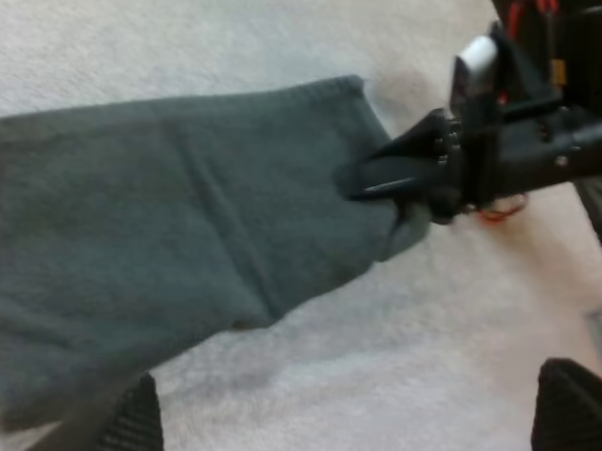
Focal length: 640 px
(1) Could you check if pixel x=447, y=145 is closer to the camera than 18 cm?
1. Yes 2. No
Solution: 2
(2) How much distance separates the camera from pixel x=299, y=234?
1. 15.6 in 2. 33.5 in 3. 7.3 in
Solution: 1
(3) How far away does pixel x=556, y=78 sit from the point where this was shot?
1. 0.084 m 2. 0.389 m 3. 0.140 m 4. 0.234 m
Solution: 2
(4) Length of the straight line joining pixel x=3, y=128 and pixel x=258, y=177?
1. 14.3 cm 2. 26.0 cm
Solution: 1
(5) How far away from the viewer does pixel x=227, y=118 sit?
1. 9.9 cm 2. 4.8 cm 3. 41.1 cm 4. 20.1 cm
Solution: 3
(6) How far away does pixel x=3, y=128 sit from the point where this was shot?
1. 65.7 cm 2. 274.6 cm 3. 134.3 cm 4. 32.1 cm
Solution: 4
